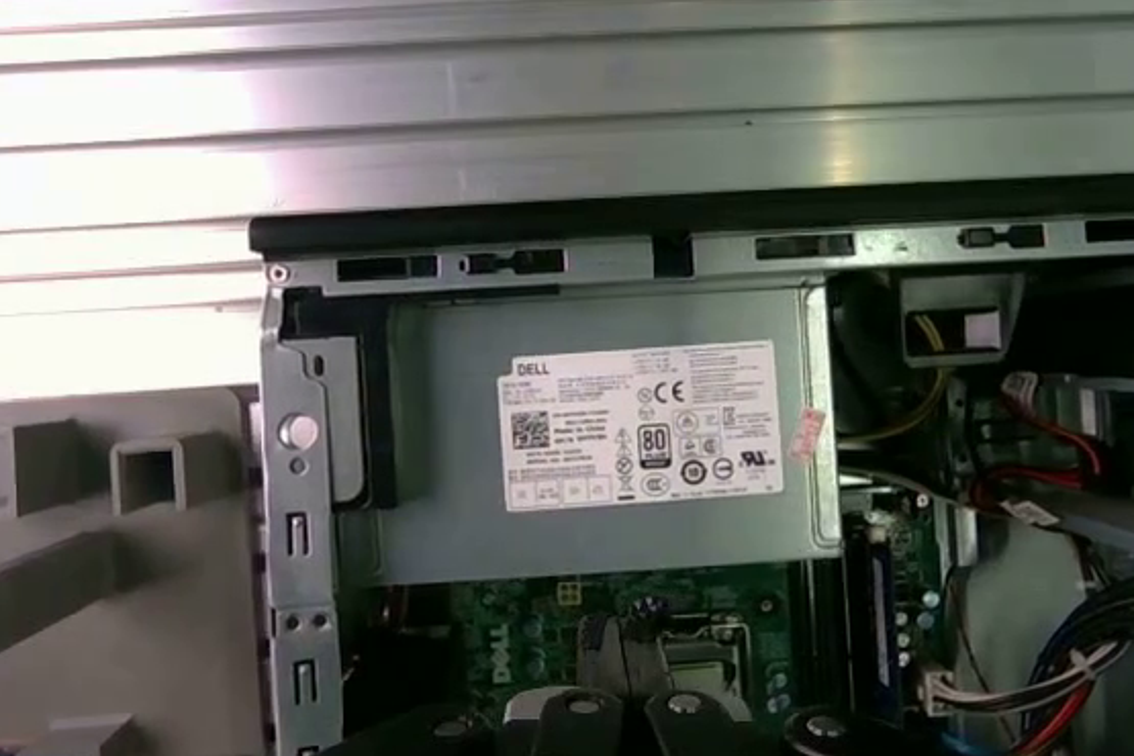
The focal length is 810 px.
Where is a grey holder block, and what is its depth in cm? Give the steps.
Pixel: (189, 468)
Opposite edges: (110, 479), (236, 468)
Size in the image = √((236 − 110)² + (479 − 468)²) = 126 px
Real size ≈ 5.4 cm
Distance = focal length × real size / size in the image = 810 × 5.4 / 126 = 34.7 cm
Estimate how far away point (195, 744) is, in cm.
36.6
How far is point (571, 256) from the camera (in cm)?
21.6
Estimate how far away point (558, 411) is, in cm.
22.4
